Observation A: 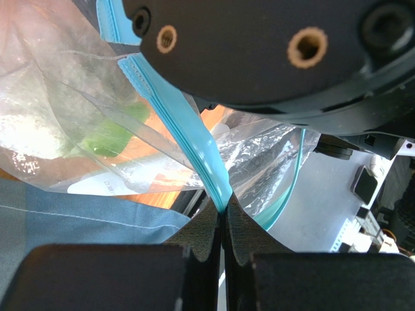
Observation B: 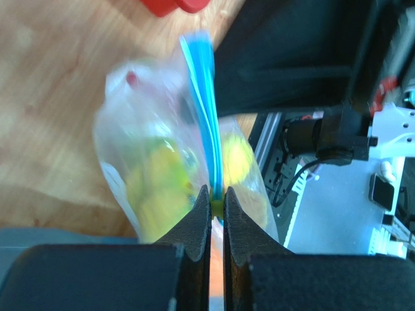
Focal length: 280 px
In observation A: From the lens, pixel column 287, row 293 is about 3.0 centimeters away.
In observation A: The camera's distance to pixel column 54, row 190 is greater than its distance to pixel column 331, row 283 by 17.8 centimeters.
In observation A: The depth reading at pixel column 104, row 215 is 23.4 centimeters.
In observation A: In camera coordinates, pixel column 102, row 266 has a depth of 3.3 centimeters.
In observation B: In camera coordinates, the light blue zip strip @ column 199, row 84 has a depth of 12.1 centimeters.
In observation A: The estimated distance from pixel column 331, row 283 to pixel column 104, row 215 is 22.8 centimeters.
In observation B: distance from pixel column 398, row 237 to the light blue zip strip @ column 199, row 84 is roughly 92.9 centimeters
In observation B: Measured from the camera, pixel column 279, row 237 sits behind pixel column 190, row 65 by 35.7 centimeters.
